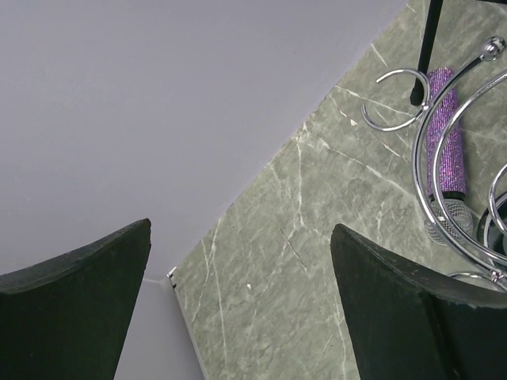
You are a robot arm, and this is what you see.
- Turned upside down, would this picture show the purple glittery stick @ (451, 165) on the gripper's right?
= no
- If the purple microphone @ (453, 182) were moved to the opposite side of the gripper, would it then be to the right of the gripper from the camera's view?
= no
